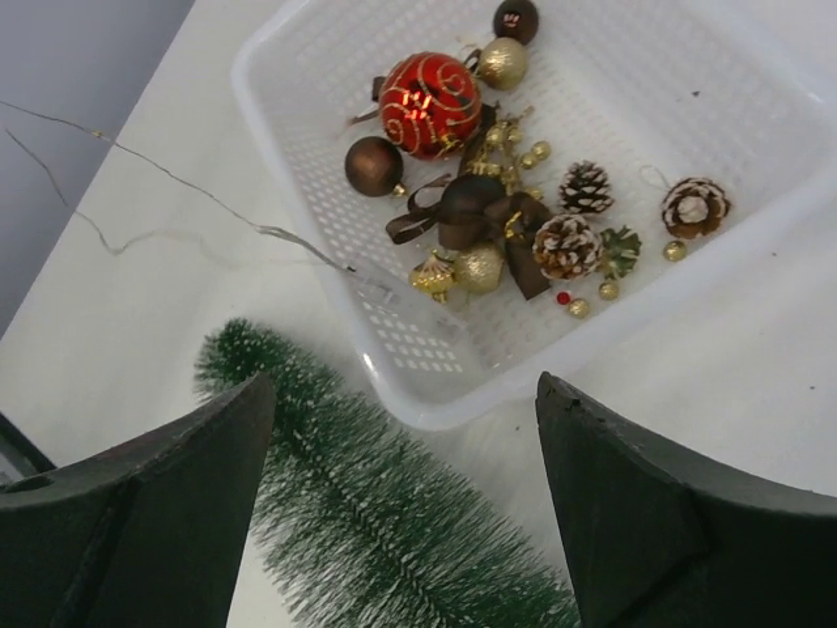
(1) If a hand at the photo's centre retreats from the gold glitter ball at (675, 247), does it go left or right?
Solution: left
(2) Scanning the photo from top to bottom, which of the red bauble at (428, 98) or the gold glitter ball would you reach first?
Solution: the red bauble
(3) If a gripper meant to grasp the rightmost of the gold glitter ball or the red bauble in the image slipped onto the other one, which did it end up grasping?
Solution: the red bauble
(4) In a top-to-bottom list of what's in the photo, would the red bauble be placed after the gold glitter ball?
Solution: no
